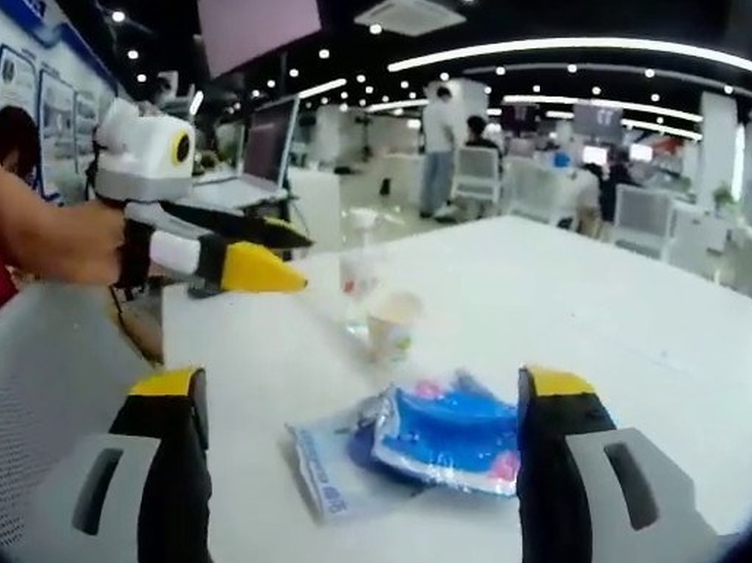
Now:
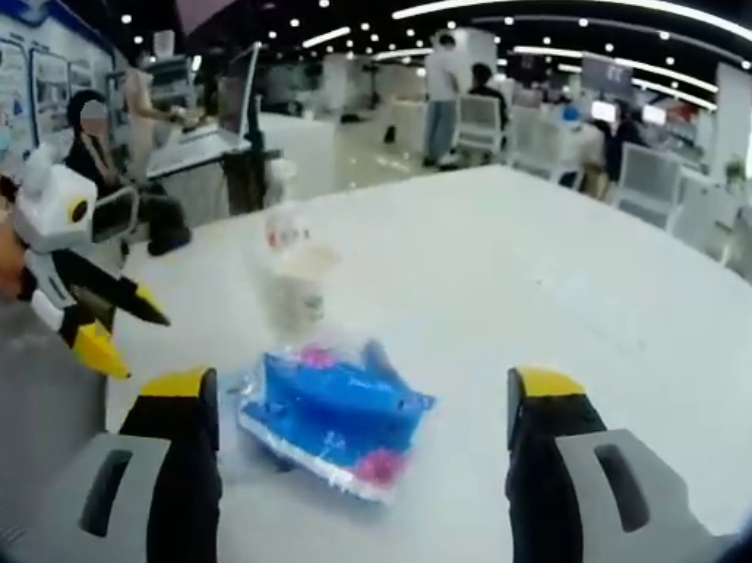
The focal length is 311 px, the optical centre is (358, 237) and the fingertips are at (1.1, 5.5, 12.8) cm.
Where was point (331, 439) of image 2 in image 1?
[464, 453]
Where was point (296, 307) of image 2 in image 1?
[384, 350]
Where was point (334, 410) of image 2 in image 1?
[459, 428]
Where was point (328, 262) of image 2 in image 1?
[413, 306]
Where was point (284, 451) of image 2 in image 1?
[425, 472]
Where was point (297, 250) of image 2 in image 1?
[380, 296]
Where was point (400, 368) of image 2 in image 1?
[493, 390]
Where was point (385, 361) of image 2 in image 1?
[478, 387]
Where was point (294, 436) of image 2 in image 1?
[431, 457]
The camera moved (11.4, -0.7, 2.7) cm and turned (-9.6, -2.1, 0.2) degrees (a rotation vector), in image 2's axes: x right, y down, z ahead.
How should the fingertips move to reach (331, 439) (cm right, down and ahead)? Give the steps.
Match in image 1: (464, 453)
Lens distortion: too large to triangulate
Estimated depth ≈ 19.0 cm
Right of the camera ≈ -2.0 cm
Down from the camera ≈ 14.7 cm
From the fingertips = (right, down, depth) - fingertips = (-2.0, 14.7, 19.0) - (1.1, 5.5, 12.8) = (-3.1, 9.2, 6.2) cm
Is that point where the fingertips would close? no
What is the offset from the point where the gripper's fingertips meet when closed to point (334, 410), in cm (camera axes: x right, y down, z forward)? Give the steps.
Match in image 1: (459, 428)
Lens distortion: too large to triangulate
Estimated depth ≈ 19.7 cm
Right of the camera ≈ -1.8 cm
Down from the camera ≈ 12.4 cm
From the fingertips = (right, down, depth) - fingertips = (-1.8, 12.4, 19.7) - (1.1, 5.5, 12.8) = (-2.9, 6.9, 6.9) cm
Is that point where the fingertips would close? no
